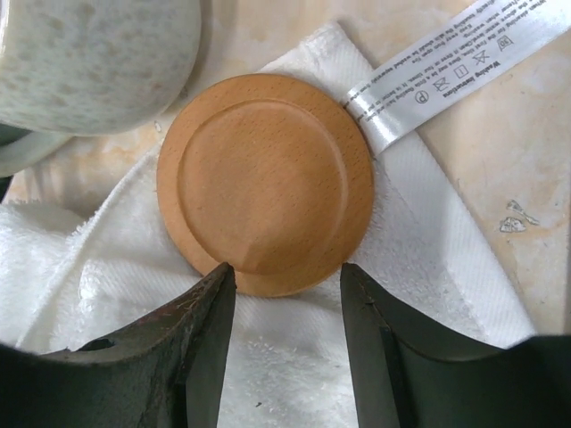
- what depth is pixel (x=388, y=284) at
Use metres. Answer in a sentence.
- I'd say 0.151 m.
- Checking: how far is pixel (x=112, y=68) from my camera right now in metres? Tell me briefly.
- Somewhere near 0.130 m.
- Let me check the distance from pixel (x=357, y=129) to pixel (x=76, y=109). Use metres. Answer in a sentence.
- The distance is about 0.099 m.
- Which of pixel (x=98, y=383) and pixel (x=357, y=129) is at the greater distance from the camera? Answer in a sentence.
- Pixel (x=357, y=129) is the farther one.
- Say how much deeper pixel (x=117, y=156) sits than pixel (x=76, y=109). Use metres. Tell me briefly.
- Approximately 0.081 m.
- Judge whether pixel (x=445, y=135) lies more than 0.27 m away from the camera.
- no
